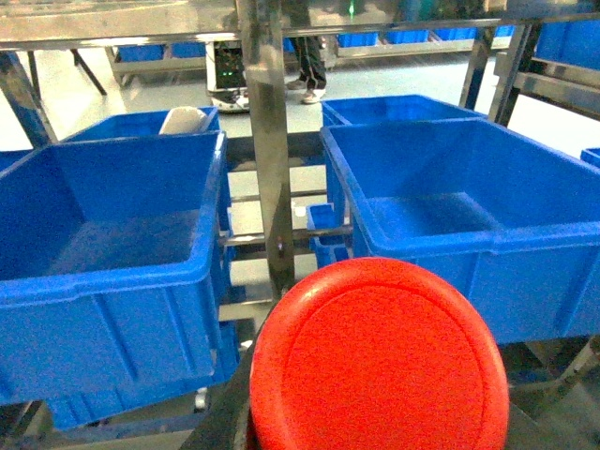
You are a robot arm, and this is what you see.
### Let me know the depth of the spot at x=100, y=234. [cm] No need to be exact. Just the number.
77

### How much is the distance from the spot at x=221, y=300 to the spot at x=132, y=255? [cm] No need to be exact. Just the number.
23

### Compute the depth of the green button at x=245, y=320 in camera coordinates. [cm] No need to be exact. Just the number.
not in view

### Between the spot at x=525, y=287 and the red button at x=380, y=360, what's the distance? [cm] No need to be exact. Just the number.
43

